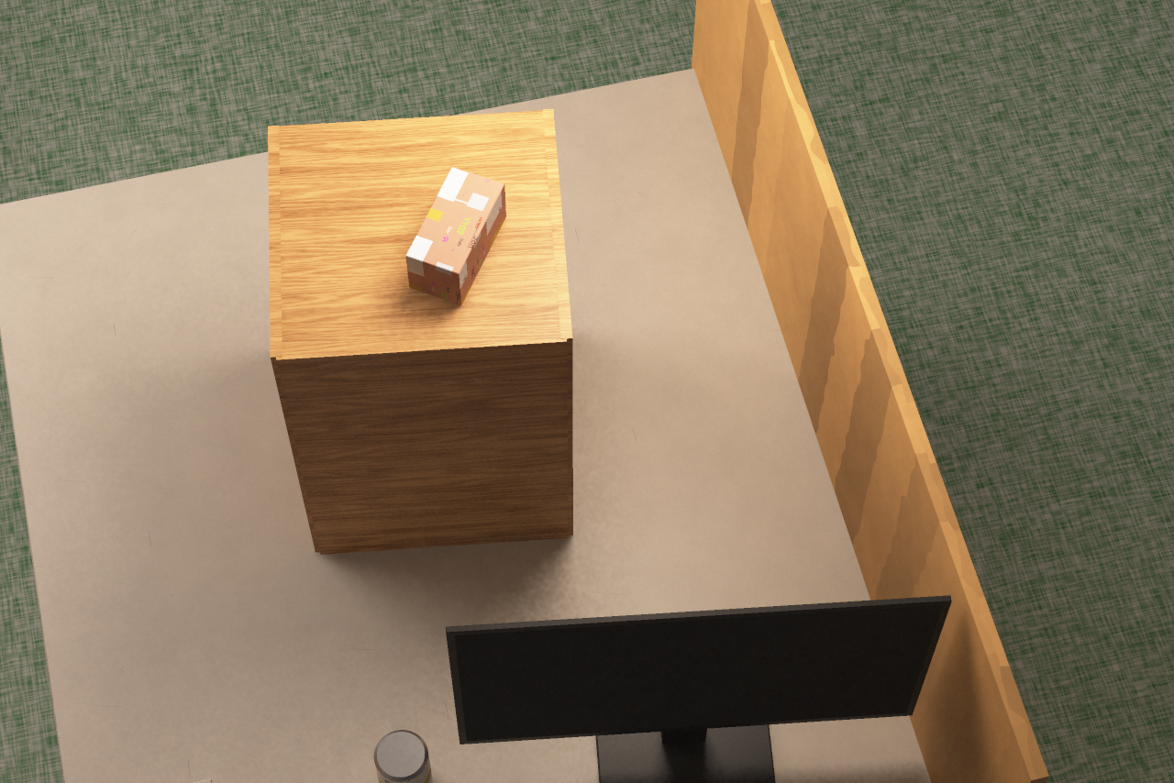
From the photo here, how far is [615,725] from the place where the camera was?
2.82 metres

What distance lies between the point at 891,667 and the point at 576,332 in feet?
2.45

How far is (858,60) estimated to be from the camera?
453.8cm

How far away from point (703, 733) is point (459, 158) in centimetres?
78.1

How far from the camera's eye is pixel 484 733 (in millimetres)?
2811

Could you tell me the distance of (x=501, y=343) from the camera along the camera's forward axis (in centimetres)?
261.5

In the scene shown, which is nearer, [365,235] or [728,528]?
[365,235]

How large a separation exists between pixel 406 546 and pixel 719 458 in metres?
0.44

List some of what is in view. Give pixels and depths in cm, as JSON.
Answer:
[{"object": "can", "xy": [403, 758], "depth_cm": 278.8}]

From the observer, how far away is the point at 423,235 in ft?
8.54

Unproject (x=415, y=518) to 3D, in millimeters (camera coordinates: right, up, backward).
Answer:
(-221, -164, -2981)

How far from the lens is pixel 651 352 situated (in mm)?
3206

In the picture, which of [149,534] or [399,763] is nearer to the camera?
[399,763]

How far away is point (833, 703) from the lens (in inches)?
110.48

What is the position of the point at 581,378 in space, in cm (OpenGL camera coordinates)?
(-0.8, 1.8, -318.6)

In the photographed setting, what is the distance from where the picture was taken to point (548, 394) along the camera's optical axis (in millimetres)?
2722

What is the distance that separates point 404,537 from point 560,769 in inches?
14.59

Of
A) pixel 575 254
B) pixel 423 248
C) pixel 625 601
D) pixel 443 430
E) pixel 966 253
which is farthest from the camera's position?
pixel 966 253
